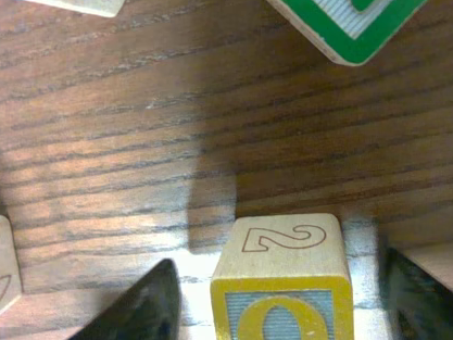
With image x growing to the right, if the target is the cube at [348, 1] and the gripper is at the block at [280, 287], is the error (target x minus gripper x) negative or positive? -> positive
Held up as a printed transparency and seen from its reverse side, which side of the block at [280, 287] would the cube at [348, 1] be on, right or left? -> left
